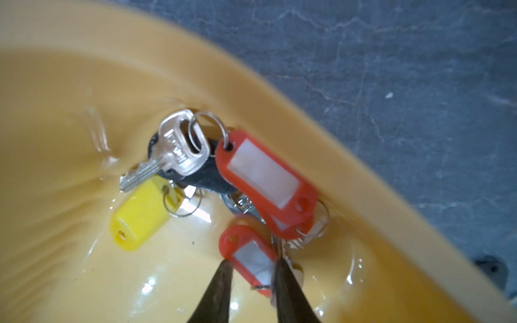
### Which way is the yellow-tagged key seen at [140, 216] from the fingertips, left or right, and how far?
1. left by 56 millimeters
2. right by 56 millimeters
1

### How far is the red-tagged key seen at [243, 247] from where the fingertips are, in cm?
1.1 centimeters.

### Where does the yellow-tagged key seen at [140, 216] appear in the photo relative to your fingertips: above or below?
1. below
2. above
2

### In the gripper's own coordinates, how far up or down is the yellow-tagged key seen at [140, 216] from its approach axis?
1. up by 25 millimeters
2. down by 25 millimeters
1

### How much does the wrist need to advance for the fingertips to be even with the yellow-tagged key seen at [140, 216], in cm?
0.6 centimeters.

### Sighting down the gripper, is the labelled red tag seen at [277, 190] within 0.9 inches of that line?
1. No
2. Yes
1

